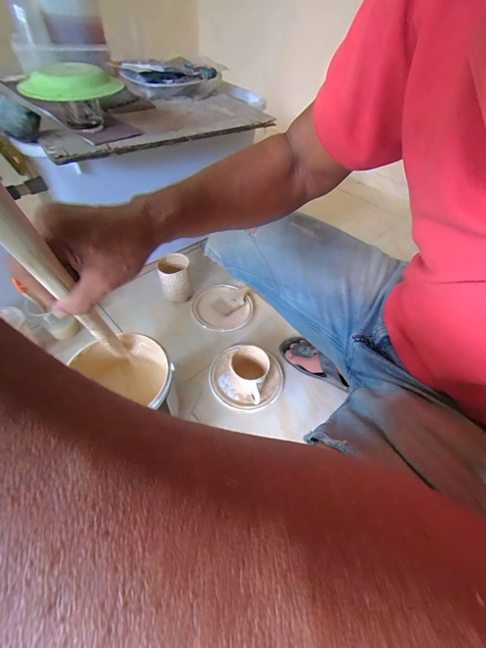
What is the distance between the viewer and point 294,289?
472 millimetres

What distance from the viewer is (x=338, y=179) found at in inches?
14.42

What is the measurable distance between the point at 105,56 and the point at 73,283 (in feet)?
3.277

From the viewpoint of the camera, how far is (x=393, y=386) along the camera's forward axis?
315 mm

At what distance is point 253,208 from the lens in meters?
0.337

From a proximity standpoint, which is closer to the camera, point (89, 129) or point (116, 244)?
point (116, 244)

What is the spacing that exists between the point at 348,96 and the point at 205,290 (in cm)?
65.9

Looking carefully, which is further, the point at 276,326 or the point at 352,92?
the point at 276,326

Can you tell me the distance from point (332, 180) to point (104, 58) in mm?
947

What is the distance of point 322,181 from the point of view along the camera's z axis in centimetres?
35.7

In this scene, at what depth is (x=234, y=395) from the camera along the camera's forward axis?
66.8cm

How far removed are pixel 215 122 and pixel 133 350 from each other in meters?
0.530

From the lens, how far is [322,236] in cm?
47.8

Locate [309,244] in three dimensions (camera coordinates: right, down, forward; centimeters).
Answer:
(11.3, -13.3, 47.5)

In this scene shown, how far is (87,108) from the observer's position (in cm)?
51.8

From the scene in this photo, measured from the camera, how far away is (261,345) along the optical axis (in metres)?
0.771

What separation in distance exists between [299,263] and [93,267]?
324 millimetres

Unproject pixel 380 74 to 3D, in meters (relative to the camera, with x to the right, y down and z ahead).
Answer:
(0.110, -0.200, 0.225)

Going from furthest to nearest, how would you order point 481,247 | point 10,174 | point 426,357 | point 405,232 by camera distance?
point 405,232
point 10,174
point 426,357
point 481,247

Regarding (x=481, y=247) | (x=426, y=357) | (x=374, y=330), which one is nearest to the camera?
(x=481, y=247)

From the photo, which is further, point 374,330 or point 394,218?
point 394,218

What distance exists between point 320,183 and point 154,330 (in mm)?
557

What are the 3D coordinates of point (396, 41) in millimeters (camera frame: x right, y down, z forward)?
(111, -204, 204)
